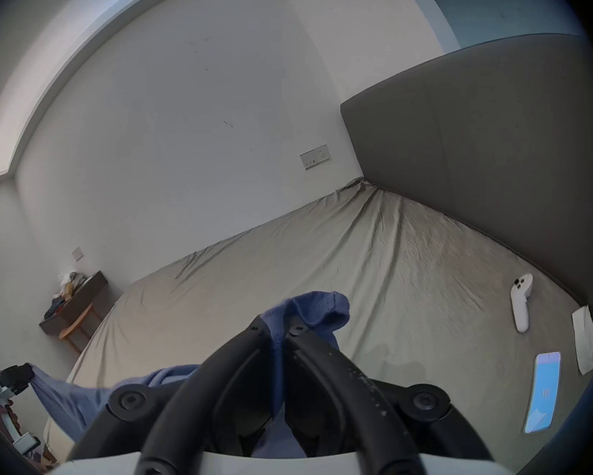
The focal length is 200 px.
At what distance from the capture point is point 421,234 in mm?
598

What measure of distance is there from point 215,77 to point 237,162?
55.0 centimetres

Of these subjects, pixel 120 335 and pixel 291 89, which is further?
pixel 291 89

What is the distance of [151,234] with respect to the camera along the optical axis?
120.4 cm

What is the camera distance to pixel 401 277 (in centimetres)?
50.3

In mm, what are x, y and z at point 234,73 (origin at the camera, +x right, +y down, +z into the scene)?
(-345, -941, 890)

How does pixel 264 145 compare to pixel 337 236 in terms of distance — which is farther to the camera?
pixel 264 145

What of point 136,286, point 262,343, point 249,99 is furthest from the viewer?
point 136,286

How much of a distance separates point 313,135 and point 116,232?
1579 millimetres

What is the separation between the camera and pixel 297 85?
3.184ft

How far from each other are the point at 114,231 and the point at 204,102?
115.6 centimetres

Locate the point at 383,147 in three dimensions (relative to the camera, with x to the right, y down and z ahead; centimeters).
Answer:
(39.6, -39.4, 81.1)

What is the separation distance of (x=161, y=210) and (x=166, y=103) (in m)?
0.70

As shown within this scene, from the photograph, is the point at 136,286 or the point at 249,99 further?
the point at 136,286

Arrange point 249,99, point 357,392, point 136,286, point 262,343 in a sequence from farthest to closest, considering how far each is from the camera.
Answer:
point 136,286
point 249,99
point 262,343
point 357,392

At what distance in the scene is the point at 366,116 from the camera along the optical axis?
0.80 meters

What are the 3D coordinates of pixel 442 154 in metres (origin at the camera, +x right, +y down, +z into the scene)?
(0.446, -0.242, 0.486)

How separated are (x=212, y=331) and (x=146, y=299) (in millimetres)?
714

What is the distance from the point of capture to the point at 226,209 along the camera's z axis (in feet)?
4.00

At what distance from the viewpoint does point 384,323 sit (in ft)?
1.35

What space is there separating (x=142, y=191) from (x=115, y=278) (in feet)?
2.97

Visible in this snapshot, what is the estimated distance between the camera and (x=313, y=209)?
45.59 inches

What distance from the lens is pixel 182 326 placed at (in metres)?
0.66
